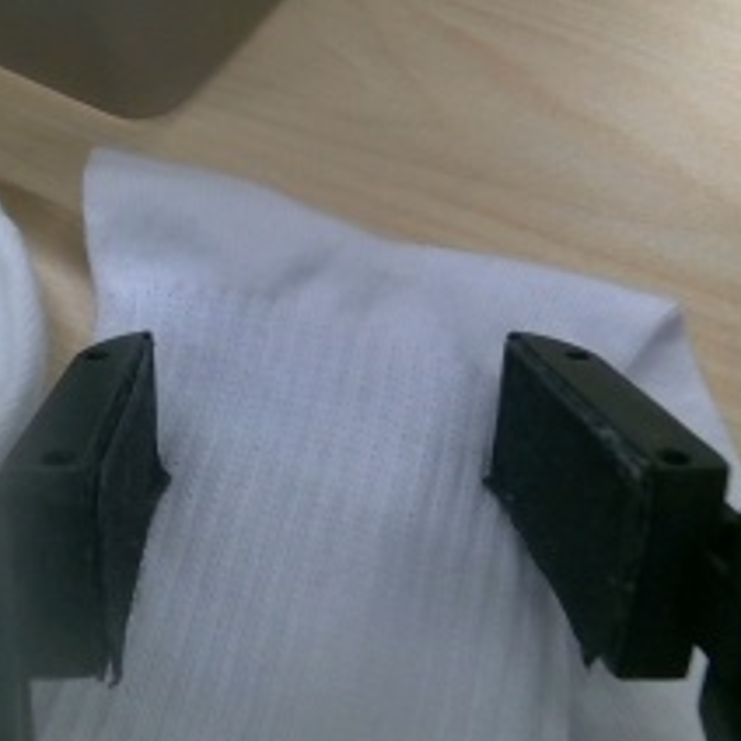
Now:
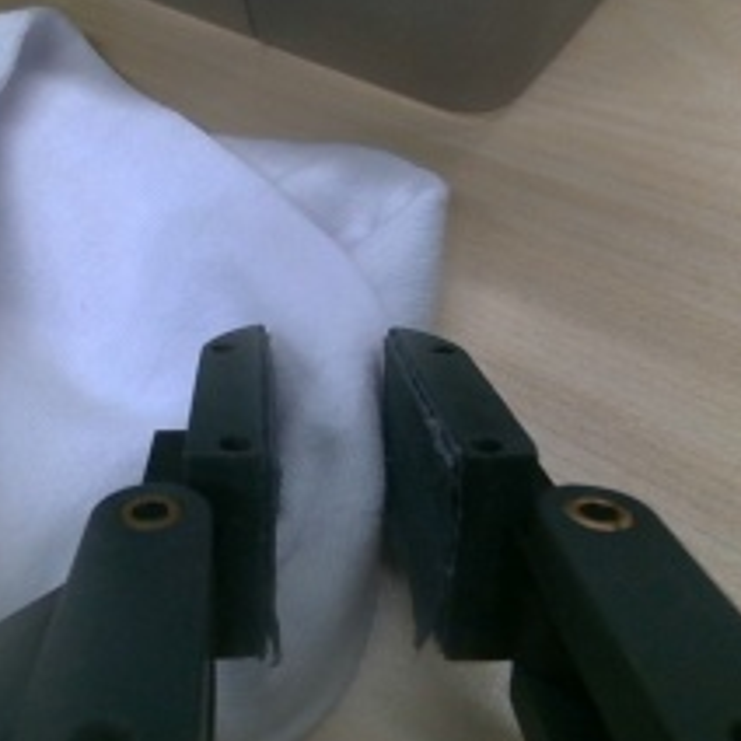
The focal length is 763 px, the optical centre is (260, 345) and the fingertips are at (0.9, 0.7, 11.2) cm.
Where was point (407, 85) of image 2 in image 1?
[75, 90]
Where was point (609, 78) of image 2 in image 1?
[279, 82]
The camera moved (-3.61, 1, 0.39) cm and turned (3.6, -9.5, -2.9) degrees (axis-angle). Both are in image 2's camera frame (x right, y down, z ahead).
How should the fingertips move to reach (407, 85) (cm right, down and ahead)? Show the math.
In image 1: (75, 90)
Lens distortion: small
With the camera's turn undone = (75, 90) rotated by (-3.6, 9.5, 2.9) degrees = (218, 142)
Shift in x = 218 − 407 = -189 px
Pixels from centre = 218 − 260 = -42 px
Depth = (focal length × move right − pixels from centre × move ahead) ÷ shift = (763 × (-3.61) − (-42) × 0.39) ÷ (-189) = (-2754.43 − (-16.38)) ÷ (-189) = -2738.05 ÷ (-189) = 14.5 cm
Right of the camera = (x − centre x) × depth ÷ focal length = (407 − 260) × 14.5 ÷ 763 = 2.8 cm
Down from the camera = (y − centre y) × depth ÷ focal length = (85 − 345) × 14.5 ÷ 763 = -4.9 cm
Offset = (right, down, depth) − fingertips = (2.8, -4.9, 14.5) − (0.9, 0.7, 11.2) = (1.9, -5.6, 3.3) cm
Between the fingers? no
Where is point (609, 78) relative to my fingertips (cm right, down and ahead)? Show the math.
In image 1: (279, 82)
Lens distortion: small
With the camera's turn undone = (279, 82) rotated by (-3.6, 9.5, 2.9) degrees = (418, 135)
Shift in x = 418 − 609 = -191 px
Pixels from centre = 418 − 260 = 158 px
Depth = (focal length × move right − pixels from centre × move ahead) ÷ shift = (763 × (-3.61) − 158 × 0.39) ÷ (-191) = (-2754.43 − 61.62) ÷ (-191) = -2816.05 ÷ (-191) = 14.7 cm
Right of the camera = (x − centre x) × depth ÷ focal length = (609 − 260) × 14.7 ÷ 763 = 6.7 cm
Down from the camera = (y − centre y) × depth ÷ focal length = (78 − 345) × 14.7 ÷ 763 = -5.1 cm
Offset = (right, down, depth) − fingertips = (6.7, -5.1, 14.7) − (0.9, 0.7, 11.2) = (5.8, -5.8, 3.5) cm
Between the fingers? no
